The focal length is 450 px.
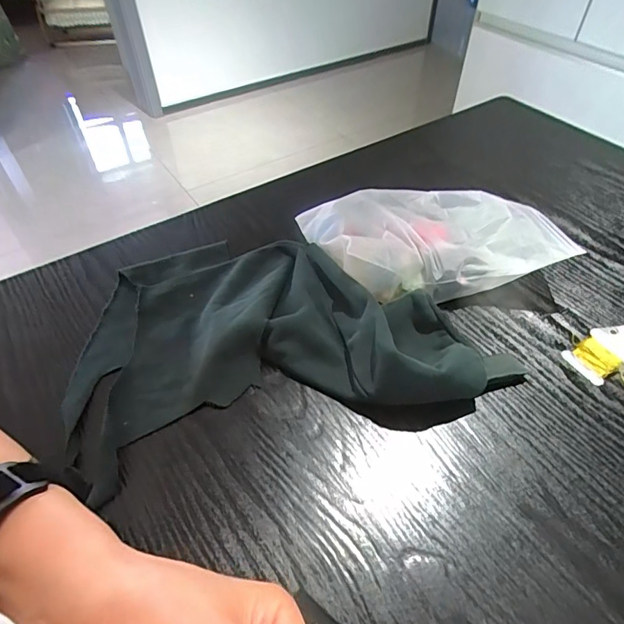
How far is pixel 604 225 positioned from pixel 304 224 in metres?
0.330

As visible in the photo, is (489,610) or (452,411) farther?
(452,411)

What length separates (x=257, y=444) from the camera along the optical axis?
1.084ft

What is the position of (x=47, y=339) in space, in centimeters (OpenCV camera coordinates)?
(-23.5, 2.4, 40.0)

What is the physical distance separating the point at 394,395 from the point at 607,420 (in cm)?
16.3

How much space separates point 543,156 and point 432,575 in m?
0.545

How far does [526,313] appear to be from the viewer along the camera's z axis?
41.2 cm

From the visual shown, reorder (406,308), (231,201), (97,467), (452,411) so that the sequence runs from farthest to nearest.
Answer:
(231,201) > (406,308) > (452,411) > (97,467)

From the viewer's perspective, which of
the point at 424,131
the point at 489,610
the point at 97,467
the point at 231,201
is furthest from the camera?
the point at 424,131

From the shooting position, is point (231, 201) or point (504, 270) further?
point (231, 201)

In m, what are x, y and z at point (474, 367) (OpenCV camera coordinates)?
(0.118, 0.040, 0.327)

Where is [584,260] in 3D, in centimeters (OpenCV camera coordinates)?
(27.7, -5.2, 45.7)

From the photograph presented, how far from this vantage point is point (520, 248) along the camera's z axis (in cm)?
40.5

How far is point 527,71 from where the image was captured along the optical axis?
1515 millimetres

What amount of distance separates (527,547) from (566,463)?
0.069 metres

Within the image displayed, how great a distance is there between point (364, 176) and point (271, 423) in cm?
36.6

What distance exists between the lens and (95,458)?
0.304 meters

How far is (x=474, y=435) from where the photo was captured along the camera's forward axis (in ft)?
1.097

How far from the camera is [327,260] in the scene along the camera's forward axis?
0.425 m

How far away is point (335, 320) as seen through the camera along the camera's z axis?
1.283 feet

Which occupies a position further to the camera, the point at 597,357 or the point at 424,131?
the point at 424,131

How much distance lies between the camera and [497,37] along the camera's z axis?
146.5 centimetres

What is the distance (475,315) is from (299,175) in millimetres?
296
